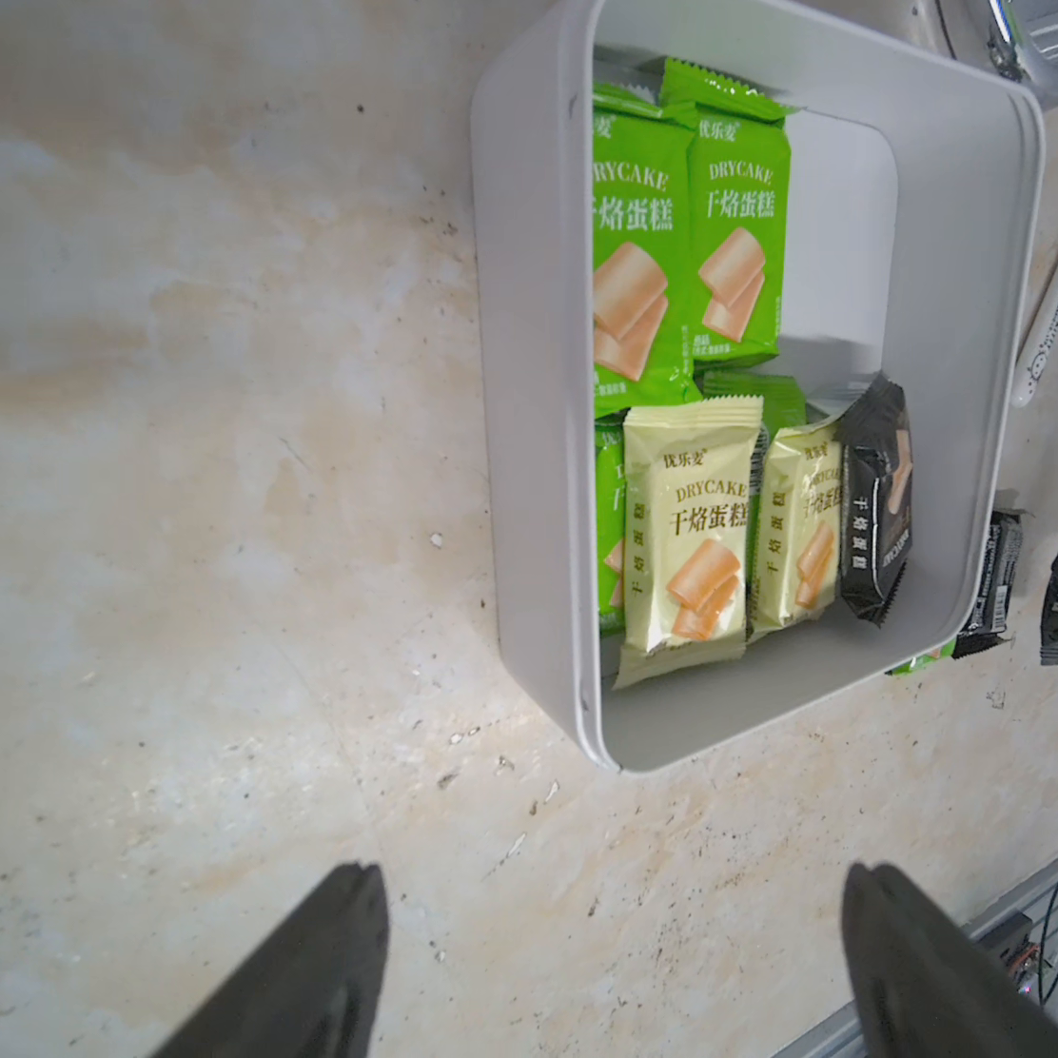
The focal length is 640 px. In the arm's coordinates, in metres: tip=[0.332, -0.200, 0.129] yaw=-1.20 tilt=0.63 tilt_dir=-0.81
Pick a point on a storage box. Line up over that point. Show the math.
Storage box: pixel (913, 136)
Going straight down, the gripper lands at: (374, 611)
Error right in the picture ≈ 0.193 m
Error up in the picture ≈ 0.138 m
Picture right, in the arm's axes = (cos(yaw), sin(yaw)) = (cos(-1.20), sin(-1.20)) = (0.362, -0.932)
Picture up, in the arm's axes = (-sin(yaw), cos(yaw)) = (0.932, 0.362)
Move = error right × picture right + error up × picture up = 0.193 × (0.362, -0.932) + 0.138 × (0.932, 0.362) = (0.198, -0.130) m
Target = tip + move = (0.332, -0.200) + (0.198, -0.130) = (0.530, -0.330) m
Distance to move = √(0.198² + (-0.130)²) = 0.237 m
Already lined up (within 0.02 m)? 0.237 ≥ 0.02, so no
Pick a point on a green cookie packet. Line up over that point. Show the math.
Green cookie packet: pixel (736, 156)
Going straight down, the gripper lands at: (374, 611)
Error right in the picture ≈ 0.105 m
Error up in the picture ≈ 0.121 m
Picture right, in the arm's axes = (cos(yaw), sin(yaw)) = (cos(-1.20), sin(-1.20)) = (0.362, -0.932)
Picture up, in the arm's axes = (-sin(yaw), cos(yaw)) = (0.932, 0.362)
Move = error right × picture right + error up × picture up = 0.105 × (0.362, -0.932) + 0.121 × (0.932, 0.362) = (0.151, -0.054) m
Target = tip + move = (0.332, -0.200) + (0.151, -0.054) = (0.483, -0.254) m
Distance to move = √(0.151² + (-0.054)²) = 0.160 m
Already lined up (within 0.02 m)? 0.160 ≥ 0.02, so no
